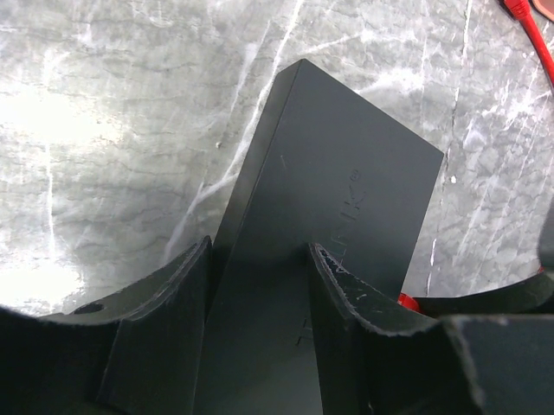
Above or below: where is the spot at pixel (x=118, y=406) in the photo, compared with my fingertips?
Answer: below
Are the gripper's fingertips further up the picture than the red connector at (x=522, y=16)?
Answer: no
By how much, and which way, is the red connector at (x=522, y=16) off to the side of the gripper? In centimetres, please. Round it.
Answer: right: 18 centimetres
